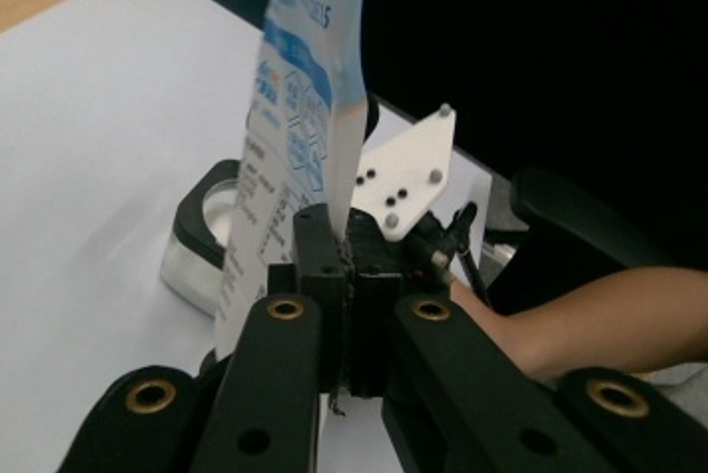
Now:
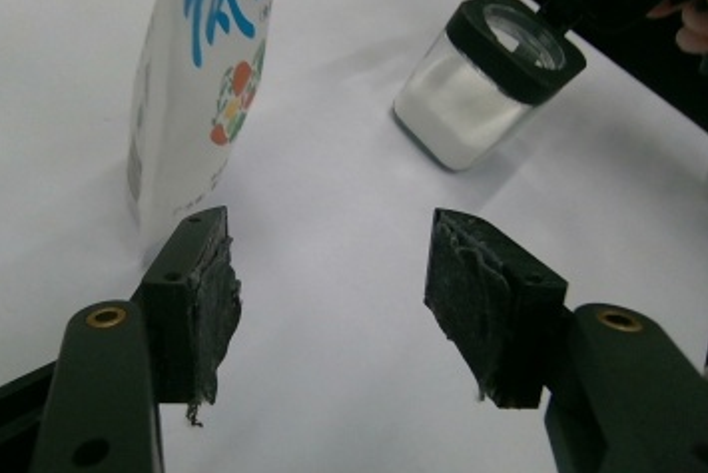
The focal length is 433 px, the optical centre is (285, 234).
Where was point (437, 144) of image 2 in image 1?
[206, 307]
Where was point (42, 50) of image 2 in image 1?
out of view
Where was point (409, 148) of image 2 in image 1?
[184, 312]
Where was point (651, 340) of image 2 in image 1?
on the gripper
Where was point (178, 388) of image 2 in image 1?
on the gripper
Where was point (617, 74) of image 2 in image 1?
[384, 115]
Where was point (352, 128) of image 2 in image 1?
[121, 317]
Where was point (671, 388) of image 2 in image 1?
on the gripper
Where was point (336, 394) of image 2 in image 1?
out of view
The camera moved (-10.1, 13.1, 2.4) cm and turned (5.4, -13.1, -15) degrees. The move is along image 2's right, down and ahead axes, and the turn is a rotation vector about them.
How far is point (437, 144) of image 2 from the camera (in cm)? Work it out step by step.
In image 1: (206, 307)
Lens distortion: small
With the camera's turn undone = (206, 307) rotated by (-5.4, 13.1, 15) degrees = (283, 337)
Shift in y = 337 - 144 = 193 px
Pixels from centre = 337 - 234 = 103 px
Depth = (focal length × move down - pixels from centre × move ahead) / shift = (433 × 13.1 - 103 × 2.4) / 193 = (5672.3 - 247.2) / 193 = 5425.1 / 193 = 28.1 cm
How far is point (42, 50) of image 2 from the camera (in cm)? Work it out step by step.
In image 1: out of view, so can't triangulate
Estimated depth ≈ 23.2 cm
